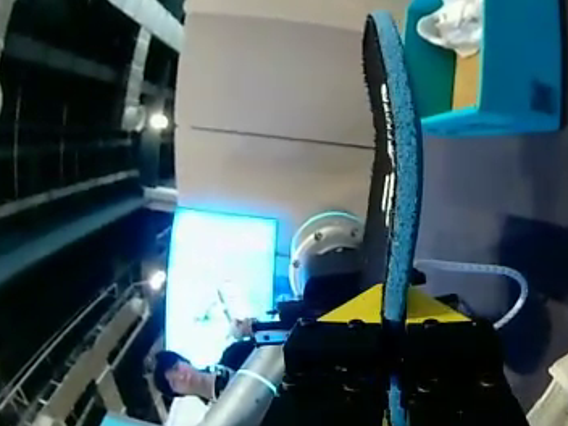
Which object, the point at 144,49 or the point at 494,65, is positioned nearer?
the point at 494,65

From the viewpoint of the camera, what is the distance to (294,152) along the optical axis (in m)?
1.995

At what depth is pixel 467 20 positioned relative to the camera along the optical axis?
17.28 inches

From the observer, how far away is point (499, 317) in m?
0.468

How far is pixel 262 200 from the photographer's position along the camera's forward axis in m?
2.137

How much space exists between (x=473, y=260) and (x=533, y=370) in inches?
10.18

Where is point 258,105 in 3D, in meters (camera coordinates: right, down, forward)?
(-0.162, -0.599, 1.886)

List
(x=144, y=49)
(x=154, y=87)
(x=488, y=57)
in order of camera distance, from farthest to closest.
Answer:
(x=154, y=87) → (x=144, y=49) → (x=488, y=57)

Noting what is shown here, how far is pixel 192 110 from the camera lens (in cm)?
193.7

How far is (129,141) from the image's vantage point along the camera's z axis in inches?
223.55

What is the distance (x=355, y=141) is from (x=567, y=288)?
170.6 cm

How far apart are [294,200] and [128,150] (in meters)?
4.797

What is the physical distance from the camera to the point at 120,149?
5.513 m

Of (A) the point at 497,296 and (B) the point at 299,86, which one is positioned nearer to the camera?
(A) the point at 497,296

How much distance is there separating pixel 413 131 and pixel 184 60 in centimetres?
201.0

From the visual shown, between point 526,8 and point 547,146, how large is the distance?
20.1 centimetres

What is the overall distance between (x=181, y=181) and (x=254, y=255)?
0.672 metres

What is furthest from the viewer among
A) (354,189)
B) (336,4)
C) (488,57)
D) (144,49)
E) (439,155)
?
(144,49)

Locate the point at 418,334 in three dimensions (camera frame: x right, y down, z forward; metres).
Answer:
(0.034, 0.034, 0.082)

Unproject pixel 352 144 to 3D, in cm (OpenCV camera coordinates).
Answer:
(40.1, -40.4, 194.6)

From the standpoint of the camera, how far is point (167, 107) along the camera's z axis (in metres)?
5.897

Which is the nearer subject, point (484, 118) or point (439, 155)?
point (484, 118)

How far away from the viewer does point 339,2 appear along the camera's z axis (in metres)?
1.603
